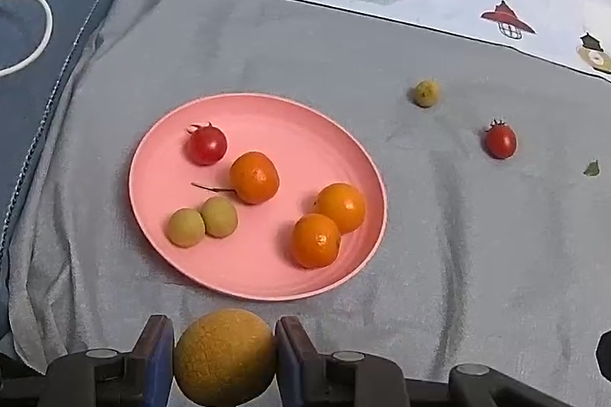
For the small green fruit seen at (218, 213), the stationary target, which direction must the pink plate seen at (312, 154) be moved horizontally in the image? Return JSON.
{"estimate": "left"}
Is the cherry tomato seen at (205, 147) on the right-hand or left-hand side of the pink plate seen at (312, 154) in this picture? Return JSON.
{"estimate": "left"}
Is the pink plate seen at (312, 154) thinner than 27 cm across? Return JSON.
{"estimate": true}
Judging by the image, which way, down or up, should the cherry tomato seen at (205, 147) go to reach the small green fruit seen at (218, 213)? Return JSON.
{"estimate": "down"}
